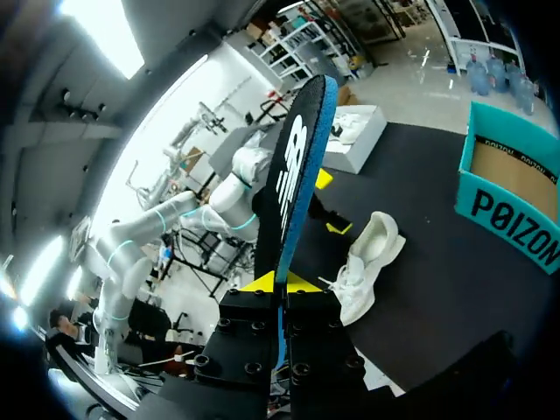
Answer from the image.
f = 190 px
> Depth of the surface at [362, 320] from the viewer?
About 35 cm
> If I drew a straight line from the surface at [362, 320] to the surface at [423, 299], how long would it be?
About 16 cm
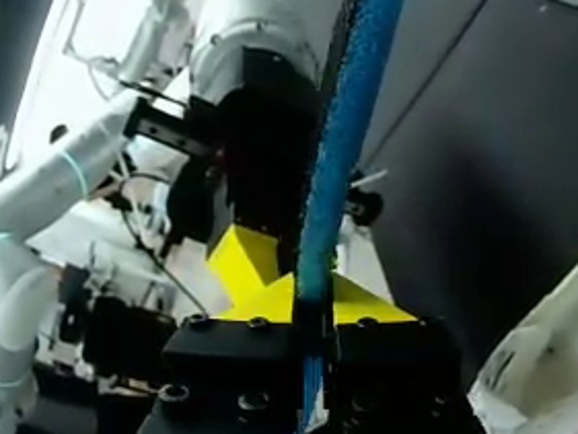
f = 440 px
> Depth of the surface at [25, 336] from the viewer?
About 52 cm
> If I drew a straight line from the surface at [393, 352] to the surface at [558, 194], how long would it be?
About 35 cm
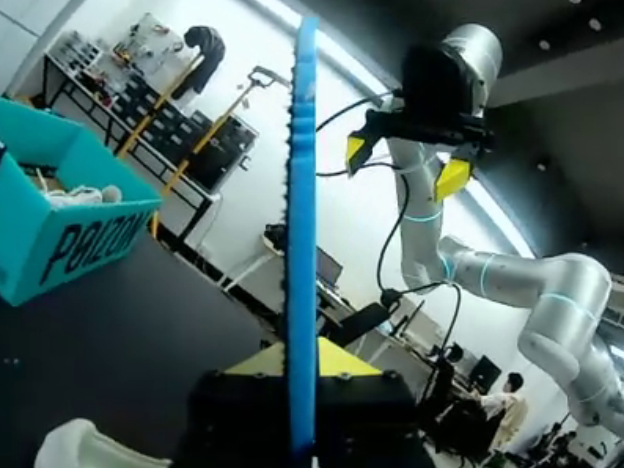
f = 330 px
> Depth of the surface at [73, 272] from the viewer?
About 42 cm
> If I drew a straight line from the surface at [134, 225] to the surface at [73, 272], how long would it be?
About 18 cm
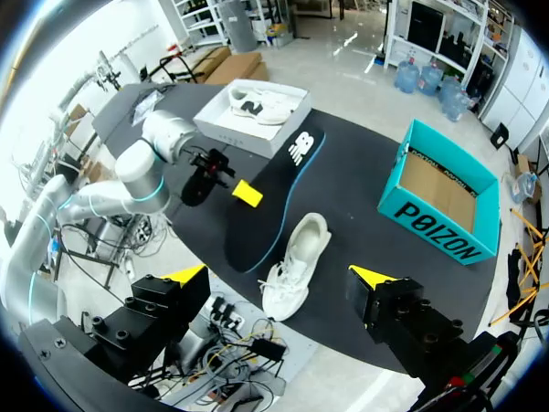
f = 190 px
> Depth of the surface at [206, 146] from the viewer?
About 73 cm
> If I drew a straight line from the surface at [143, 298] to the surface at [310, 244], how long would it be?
About 42 cm
